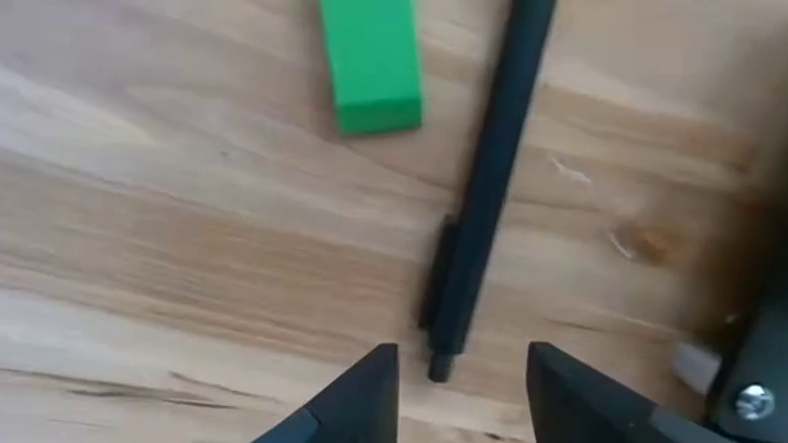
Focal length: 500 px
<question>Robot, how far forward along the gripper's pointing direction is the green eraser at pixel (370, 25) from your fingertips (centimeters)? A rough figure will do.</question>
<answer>2 centimeters.</answer>
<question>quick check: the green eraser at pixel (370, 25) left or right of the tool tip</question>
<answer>The green eraser at pixel (370, 25)? left.</answer>
